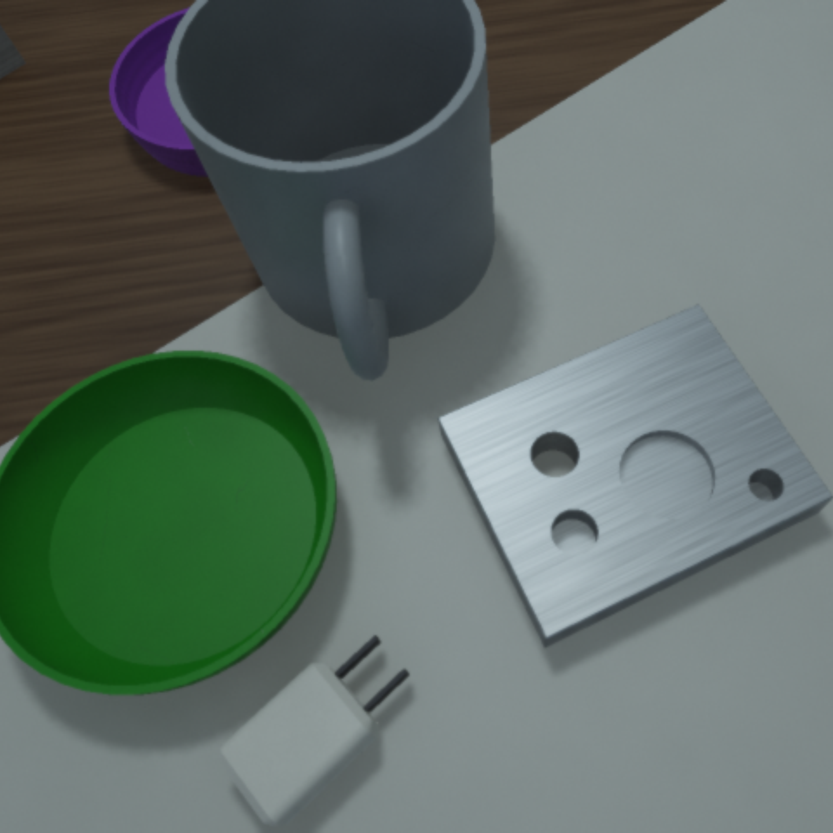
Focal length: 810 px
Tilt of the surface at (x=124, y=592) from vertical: 90°
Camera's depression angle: 64°
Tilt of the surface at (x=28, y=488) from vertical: 22°
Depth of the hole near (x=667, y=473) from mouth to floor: 0.004 m
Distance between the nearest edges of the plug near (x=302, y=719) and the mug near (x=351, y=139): 0.074 m
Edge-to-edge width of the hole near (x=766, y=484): 0.010 m
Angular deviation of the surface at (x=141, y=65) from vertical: 9°
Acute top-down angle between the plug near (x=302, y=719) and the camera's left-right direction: 41°
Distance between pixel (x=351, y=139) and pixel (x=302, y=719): 0.214 m
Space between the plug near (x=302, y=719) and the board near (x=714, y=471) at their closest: 0.039 m
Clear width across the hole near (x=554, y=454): 0.015 m
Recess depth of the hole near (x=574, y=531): 0.010 m
